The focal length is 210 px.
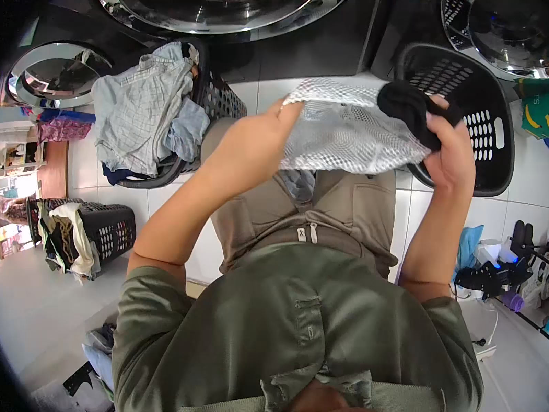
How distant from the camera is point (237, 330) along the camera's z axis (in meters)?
0.18

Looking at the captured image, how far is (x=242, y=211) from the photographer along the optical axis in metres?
0.39

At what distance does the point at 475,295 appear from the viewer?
558 mm

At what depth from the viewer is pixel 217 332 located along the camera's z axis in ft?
0.58

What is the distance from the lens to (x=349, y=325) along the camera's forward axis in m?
0.18

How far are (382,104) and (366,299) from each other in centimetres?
20.9

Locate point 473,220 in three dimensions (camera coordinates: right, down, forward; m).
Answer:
(0.796, 0.052, 0.567)

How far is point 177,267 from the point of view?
267mm

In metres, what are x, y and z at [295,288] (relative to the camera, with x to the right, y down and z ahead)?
(0.024, 0.100, 0.244)

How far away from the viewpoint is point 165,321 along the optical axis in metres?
0.17

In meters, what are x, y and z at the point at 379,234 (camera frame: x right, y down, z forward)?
(0.204, 0.055, 0.375)

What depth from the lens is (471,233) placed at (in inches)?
22.51

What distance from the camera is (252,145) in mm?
204

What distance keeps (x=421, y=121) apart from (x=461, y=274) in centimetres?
84.4
